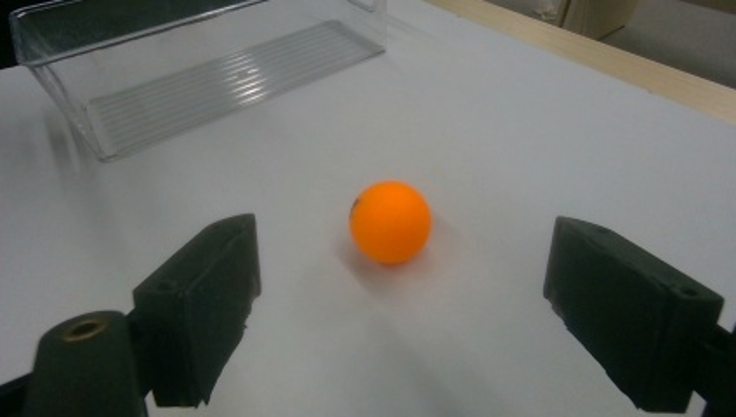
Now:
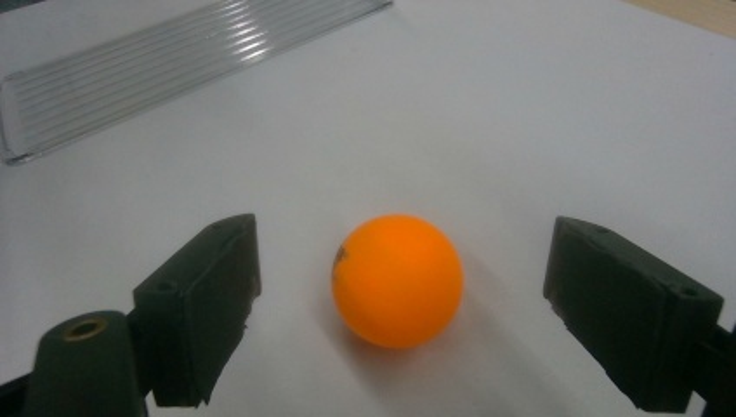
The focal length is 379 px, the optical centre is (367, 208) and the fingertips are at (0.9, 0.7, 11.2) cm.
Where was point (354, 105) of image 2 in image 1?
[358, 123]
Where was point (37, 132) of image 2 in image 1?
[120, 140]
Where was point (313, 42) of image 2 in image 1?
[324, 79]
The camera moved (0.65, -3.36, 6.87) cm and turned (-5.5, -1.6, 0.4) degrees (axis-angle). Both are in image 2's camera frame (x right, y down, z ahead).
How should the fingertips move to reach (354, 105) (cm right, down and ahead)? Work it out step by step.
Match in image 1: (358, 123)
Lens distortion: small
Without the rotation = (358, 123) rotated by (5.5, 1.6, -0.4) degrees = (368, 84)
Parallax in y = 84 - 105 = -21 px
Pixels from centre = 84 - 208 = -124 px
Depth = (focal length * move down - pixels from centre * move ahead) / parallax = (379 * (-3.36) - (-124) * 6.87) / (-21) = (-1273.44 - (-851.88)) / (-21) = -421.56 / (-21) = 20.1 cm
Right of the camera = (x - centre x) * depth / focal length = (354 - 367) * 20.1 / 379 = -0.7 cm
Down from the camera = (y - centre y) * depth / focal length = (105 - 208) * 20.1 / 379 = -5.5 cm
From the fingertips = (right, down, depth) - fingertips = (-0.7, -5.5, 20.1) - (0.9, 0.7, 11.2) = (-1.6, -6.2, 8.9) cm
Would closing now pinch that exact spot? no
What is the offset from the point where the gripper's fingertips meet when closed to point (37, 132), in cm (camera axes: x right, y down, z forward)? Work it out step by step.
Match in image 1: (120, 140)
Lens distortion: small
Without the rotation = (120, 140) rotated by (5.5, 1.6, -0.4) degrees = (129, 105)
Parallax in x = 129 - 37 = 92 px
Pixels from centre = 129 - 367 = -238 px
Depth = (focal length * move right - pixels from centre * move ahead) / parallax = (379 * 0.65 - (-238) * 6.87) / 92 = (246.35 - (-1635.06)) / 92 = 1881.41 / 92 = 20.5 cm
Right of the camera: about -18.1 cm
Down from the camera: about -4.1 cm
From the fingertips = (right, down, depth) - fingertips = (-18.1, -4.1, 20.5) - (0.9, 0.7, 11.2) = (-19.0, -4.8, 9.3) cm
Would closing now pinch that exact spot? no
